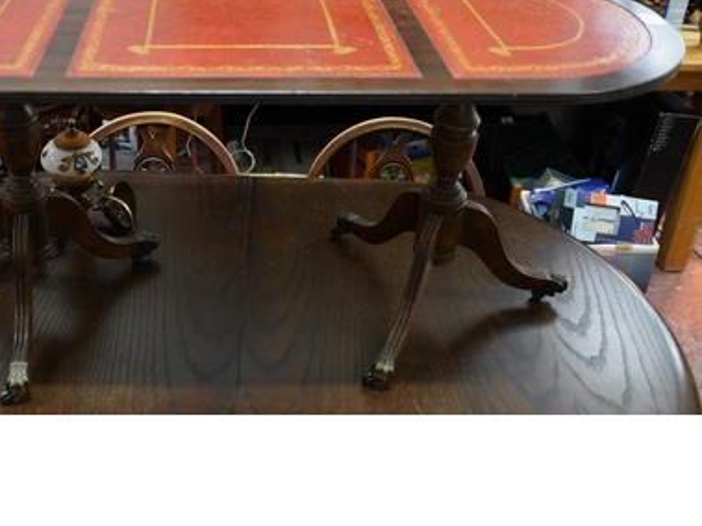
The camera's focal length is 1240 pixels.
depth of the splayed curved leg at column 406, row 302 ... 1.77 metres
the table pedestal at column 28, row 230 distance from viewpoint ... 1.79 metres
